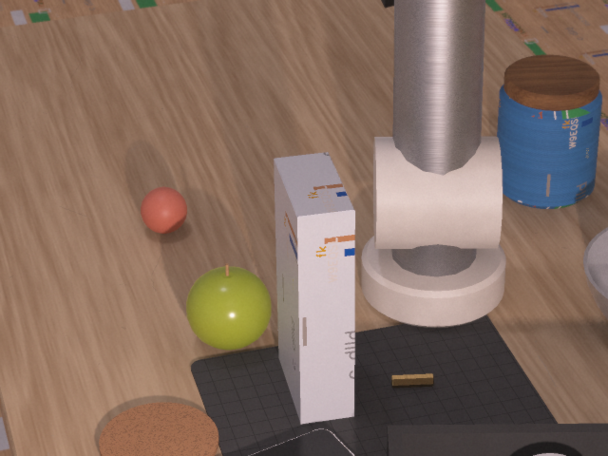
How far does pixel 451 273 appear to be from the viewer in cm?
133.9

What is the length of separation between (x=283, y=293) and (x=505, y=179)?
33.1 centimetres

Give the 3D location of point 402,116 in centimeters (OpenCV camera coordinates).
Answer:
(7.5, -8.5, 129.1)

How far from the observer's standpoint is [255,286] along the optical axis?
4.245 ft

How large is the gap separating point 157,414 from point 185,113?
0.482m

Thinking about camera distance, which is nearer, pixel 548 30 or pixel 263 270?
pixel 263 270

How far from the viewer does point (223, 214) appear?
58.80 inches

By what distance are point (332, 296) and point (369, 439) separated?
0.115 m

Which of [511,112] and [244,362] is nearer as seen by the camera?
[244,362]

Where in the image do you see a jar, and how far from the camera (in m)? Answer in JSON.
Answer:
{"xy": [549, 130], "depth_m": 1.445}

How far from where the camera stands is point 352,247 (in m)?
1.165

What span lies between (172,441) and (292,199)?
201 millimetres

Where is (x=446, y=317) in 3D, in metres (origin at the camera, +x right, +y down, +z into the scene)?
(0.112, 0.071, 1.329)

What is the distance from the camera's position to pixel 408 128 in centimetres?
128.9

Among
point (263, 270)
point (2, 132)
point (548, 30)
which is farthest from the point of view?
point (548, 30)

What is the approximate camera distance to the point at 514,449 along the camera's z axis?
3.659 ft

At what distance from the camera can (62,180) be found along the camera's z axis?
1.548 metres

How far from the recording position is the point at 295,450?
1199 mm
